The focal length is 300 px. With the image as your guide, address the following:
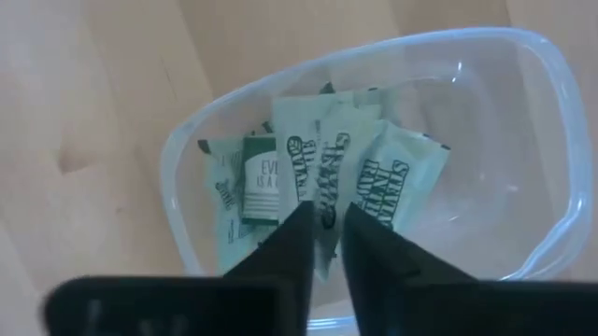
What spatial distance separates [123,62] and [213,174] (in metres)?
0.082

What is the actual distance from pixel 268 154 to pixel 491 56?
0.370ft

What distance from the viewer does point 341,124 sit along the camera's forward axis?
4.91 inches

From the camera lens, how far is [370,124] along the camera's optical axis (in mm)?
124

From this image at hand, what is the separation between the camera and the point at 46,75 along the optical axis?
15.6cm

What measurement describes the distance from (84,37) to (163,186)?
98 mm

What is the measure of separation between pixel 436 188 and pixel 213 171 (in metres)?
0.108

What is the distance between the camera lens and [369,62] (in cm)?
14.3

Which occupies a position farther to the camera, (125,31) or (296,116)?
(125,31)

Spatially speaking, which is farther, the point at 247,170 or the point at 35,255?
the point at 35,255

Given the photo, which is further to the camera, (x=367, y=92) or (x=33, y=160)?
(x=33, y=160)

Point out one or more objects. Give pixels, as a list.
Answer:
- clear plastic tub (551, 131)

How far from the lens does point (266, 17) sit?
0.472 feet

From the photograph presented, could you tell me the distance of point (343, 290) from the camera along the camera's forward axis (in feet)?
0.538

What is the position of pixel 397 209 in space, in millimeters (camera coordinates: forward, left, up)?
(125, -41, -17)

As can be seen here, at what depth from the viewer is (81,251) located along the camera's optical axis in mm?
173

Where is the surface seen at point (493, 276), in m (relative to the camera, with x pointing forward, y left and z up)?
(0.158, -0.103, -0.057)

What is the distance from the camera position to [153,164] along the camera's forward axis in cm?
16.1
